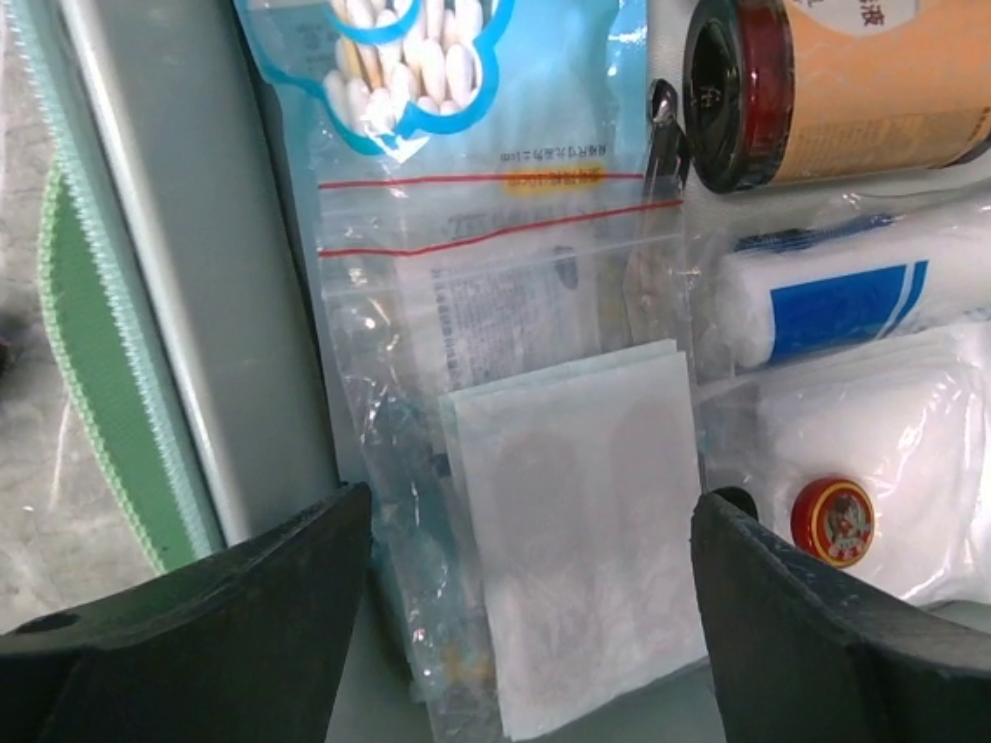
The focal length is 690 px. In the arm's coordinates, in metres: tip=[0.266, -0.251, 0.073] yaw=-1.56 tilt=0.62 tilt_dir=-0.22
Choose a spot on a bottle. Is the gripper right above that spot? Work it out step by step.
Bottle: at (799, 88)
Going straight down, the gripper lands at: (519, 475)
Error right in the image ≈ 0.057 m
Error up in the image ≈ 0.086 m
Image right, in the arm's axes = (cos(yaw), sin(yaw)) = (cos(-1.56), sin(-1.56)) = (0.011, -1.000)
Image up, in the arm's axes = (-sin(yaw), cos(yaw)) = (1.000, 0.011)
Move = error right · image right + error up · image up = 0.057 · (0.011, -1.000) + 0.086 · (1.000, 0.011) = (0.087, -0.056) m
New position = tip + move = (0.266, -0.251) + (0.087, -0.056) = (0.353, -0.307) m
Distance to move = √(0.087² + (-0.056)²) = 0.103 m
Lined up (within 0.02 m)? 0.103 ≥ 0.02, so no
